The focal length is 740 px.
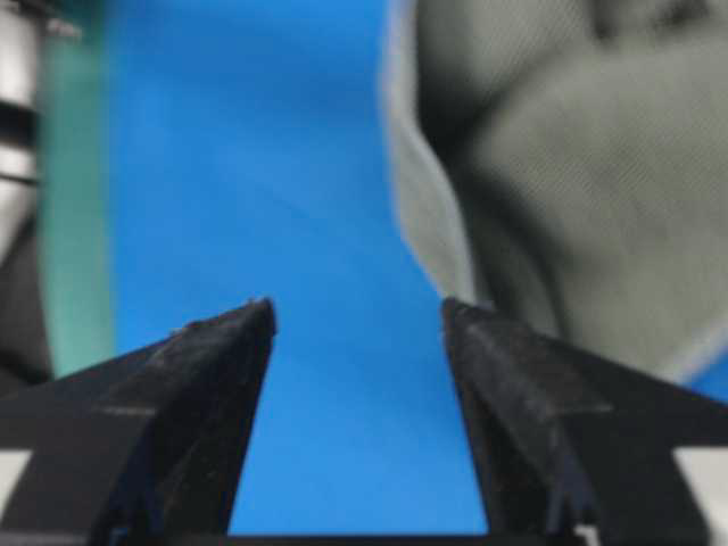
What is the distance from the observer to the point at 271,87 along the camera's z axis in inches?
12.18

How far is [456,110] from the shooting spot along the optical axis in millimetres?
271

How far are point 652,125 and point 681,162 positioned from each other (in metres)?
0.016

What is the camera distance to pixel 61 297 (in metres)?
0.327

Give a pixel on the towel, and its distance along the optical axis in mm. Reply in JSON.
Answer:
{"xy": [569, 205], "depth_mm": 259}

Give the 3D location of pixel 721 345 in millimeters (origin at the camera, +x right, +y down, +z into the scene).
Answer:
(118, 20, 241)

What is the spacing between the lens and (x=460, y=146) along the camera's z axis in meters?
0.276

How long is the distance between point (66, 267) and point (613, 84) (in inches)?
9.33

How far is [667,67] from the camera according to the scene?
24.8cm

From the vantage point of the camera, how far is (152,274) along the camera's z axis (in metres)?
0.320

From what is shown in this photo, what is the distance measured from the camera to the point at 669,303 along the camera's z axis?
0.249m

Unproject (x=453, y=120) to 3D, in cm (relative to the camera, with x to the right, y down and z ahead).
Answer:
(3.5, -6.0, 27.2)

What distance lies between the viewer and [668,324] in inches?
9.76

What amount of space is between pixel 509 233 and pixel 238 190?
11.6 centimetres

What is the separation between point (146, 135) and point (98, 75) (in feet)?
0.115
